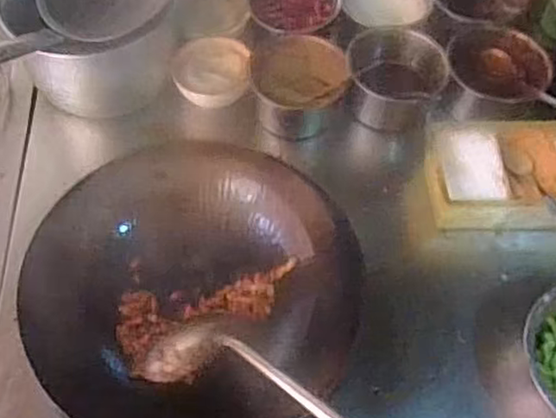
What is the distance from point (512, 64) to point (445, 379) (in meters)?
0.430

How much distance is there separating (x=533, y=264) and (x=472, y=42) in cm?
31.1

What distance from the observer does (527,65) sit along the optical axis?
881 mm

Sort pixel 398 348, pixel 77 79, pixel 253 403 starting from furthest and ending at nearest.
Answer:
pixel 77 79
pixel 398 348
pixel 253 403

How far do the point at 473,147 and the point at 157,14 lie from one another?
422mm

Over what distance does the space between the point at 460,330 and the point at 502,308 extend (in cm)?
7.5

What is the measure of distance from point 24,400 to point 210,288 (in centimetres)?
23.5

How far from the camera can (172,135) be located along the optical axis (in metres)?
0.914

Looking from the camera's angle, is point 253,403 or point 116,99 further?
point 116,99

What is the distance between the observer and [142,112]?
0.896 metres

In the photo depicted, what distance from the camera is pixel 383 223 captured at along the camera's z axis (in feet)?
2.602

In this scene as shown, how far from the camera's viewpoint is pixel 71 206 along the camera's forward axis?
72.8cm

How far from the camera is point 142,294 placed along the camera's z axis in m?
0.750

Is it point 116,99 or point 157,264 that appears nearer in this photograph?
point 157,264

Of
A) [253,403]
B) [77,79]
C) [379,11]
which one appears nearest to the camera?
[253,403]

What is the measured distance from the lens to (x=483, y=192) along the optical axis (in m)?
0.761

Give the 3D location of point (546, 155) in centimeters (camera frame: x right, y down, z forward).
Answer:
(32.6, -6.6, 81.3)

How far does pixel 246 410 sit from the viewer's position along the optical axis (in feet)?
2.170

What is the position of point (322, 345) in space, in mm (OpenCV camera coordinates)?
(44, 137, 663)

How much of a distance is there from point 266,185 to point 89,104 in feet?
0.934

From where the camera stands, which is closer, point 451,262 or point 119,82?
point 451,262

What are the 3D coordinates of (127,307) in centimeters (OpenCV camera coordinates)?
(-17.3, 11.2, 73.7)

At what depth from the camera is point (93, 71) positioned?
33.67 inches
